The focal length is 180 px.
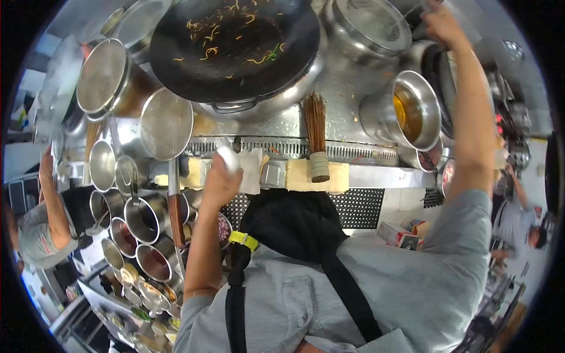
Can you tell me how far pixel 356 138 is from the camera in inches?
23.55

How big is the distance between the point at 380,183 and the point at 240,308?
595mm

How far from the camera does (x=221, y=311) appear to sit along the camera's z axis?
0.585ft

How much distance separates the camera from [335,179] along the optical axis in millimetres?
534

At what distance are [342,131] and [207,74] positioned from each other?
0.466 m

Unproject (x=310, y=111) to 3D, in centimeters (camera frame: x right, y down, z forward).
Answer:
(8.3, -19.9, 51.6)

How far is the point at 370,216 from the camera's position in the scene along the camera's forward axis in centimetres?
140.4

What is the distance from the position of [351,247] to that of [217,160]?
1.043 feet

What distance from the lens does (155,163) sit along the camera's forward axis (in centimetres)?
49.1

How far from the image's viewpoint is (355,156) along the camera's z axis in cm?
61.2

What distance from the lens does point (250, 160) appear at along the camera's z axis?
0.503 m

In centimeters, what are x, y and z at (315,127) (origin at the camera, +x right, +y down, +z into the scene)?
(9.6, -14.5, 50.8)

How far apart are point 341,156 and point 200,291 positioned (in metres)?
0.580

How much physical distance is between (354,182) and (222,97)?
46.1 cm

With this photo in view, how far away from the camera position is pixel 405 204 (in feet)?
4.773

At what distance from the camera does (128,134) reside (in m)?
0.474

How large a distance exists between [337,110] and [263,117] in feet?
0.832

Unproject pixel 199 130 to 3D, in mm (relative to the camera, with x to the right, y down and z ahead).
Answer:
(-276, -156, 547)
